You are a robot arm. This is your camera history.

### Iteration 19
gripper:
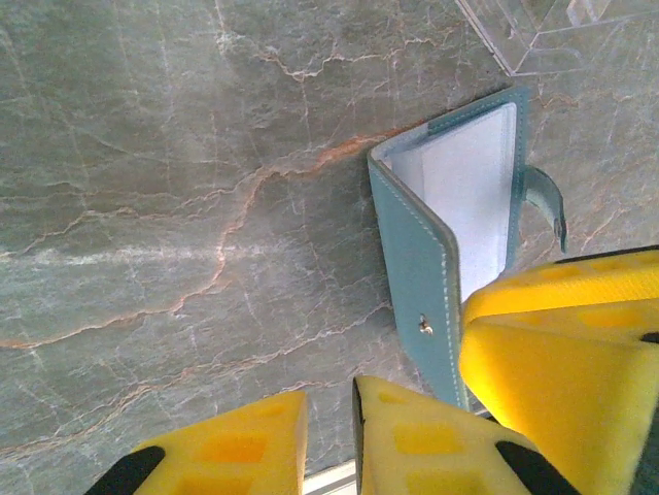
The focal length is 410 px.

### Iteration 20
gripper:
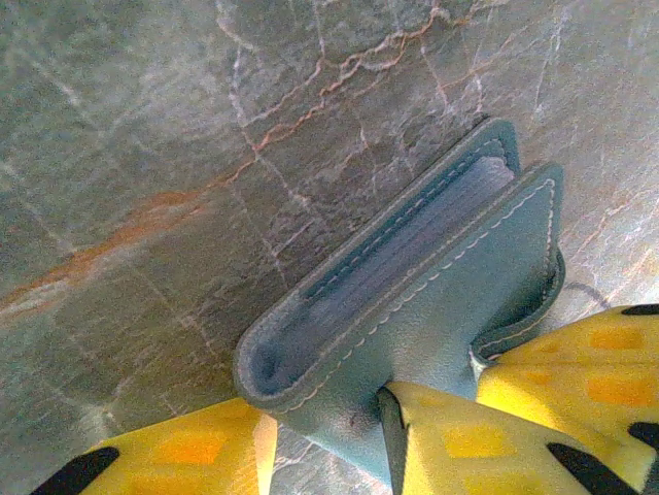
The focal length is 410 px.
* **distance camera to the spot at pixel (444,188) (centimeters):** 9
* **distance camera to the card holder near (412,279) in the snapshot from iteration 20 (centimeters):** 7
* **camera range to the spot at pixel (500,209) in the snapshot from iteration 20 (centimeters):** 7
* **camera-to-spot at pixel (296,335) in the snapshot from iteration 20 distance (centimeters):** 8
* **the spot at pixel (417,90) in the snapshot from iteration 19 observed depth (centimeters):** 16
